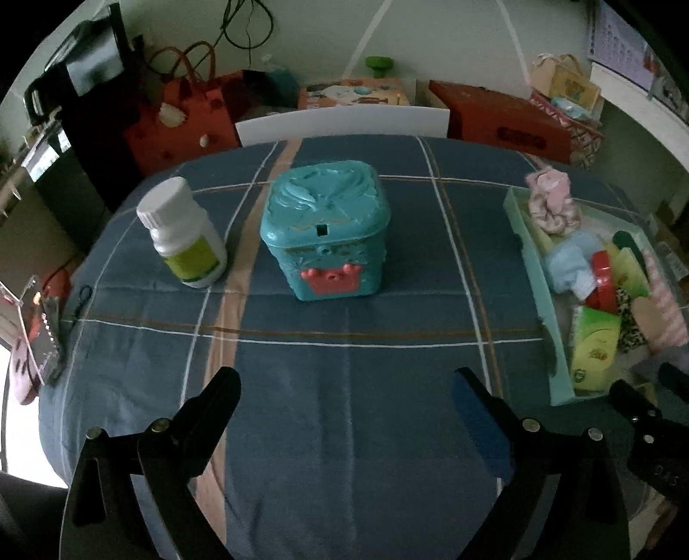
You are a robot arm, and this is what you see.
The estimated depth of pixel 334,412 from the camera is 167mm.
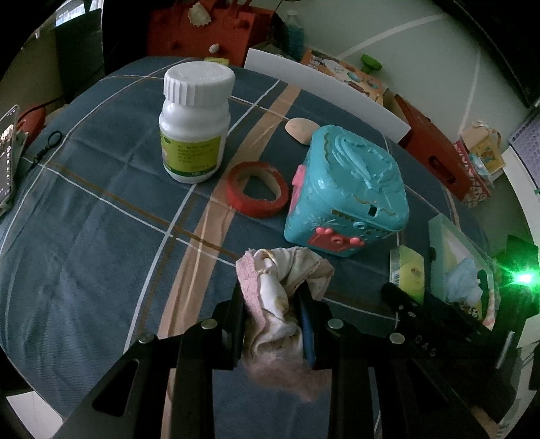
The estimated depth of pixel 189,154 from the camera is 143mm.
